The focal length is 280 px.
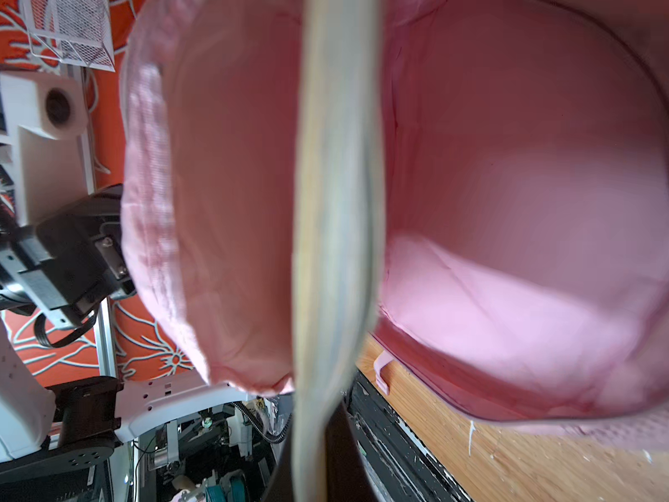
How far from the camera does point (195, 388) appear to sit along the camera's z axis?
41.7cm

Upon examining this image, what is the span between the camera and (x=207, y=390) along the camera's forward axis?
1.381 feet

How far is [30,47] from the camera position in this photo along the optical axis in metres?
0.476

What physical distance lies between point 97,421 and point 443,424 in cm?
43.5

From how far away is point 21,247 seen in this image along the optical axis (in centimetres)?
15.2

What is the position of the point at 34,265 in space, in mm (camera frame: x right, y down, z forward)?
(-177, 8, 157)

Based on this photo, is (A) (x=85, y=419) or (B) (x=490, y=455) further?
(A) (x=85, y=419)

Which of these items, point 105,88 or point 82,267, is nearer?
point 82,267

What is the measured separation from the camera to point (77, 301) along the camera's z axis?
0.578ft

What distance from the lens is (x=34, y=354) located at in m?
0.582

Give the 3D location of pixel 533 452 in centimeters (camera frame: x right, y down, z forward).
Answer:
(16.0, 15.2, 24.2)

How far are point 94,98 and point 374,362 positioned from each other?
2.300ft

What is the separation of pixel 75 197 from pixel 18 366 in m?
0.222

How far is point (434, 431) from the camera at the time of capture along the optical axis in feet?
1.092

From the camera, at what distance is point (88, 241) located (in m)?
0.175

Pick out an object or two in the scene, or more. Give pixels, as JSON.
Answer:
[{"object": "book", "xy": [335, 218]}]

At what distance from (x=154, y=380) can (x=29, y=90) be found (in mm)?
394

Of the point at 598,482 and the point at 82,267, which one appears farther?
the point at 598,482
